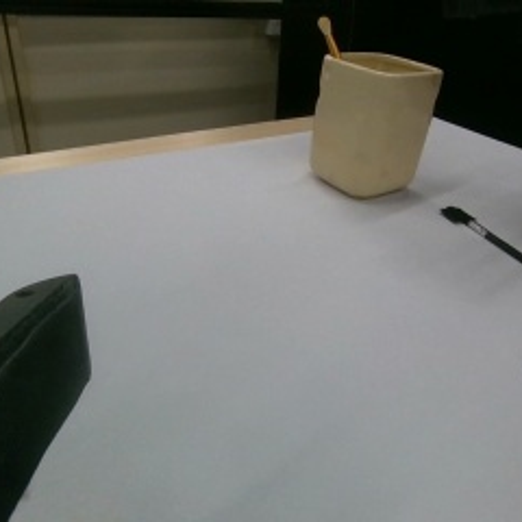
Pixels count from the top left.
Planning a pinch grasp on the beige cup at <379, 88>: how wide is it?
10 cm
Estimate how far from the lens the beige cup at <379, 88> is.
37 cm
